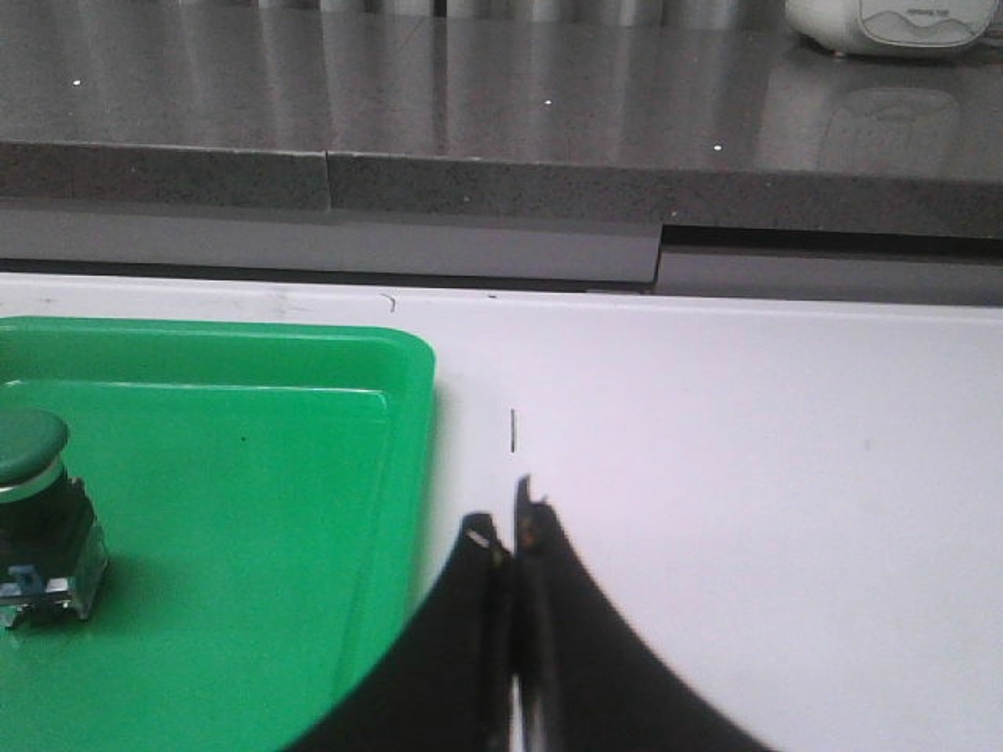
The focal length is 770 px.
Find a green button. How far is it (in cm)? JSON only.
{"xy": [35, 508], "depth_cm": 26.1}
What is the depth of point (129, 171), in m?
0.498
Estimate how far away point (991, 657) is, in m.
0.293
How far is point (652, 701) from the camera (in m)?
0.067
